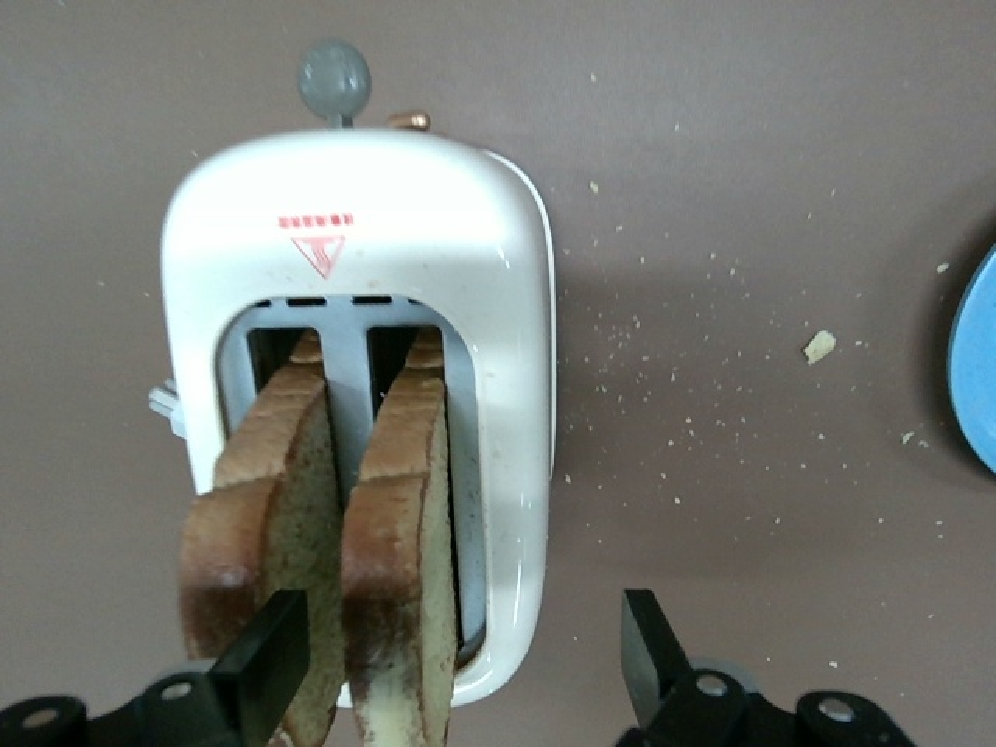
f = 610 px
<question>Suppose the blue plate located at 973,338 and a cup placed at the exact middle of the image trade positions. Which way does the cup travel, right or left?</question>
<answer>right</answer>
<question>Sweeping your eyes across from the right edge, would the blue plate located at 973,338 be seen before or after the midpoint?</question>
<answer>before</answer>
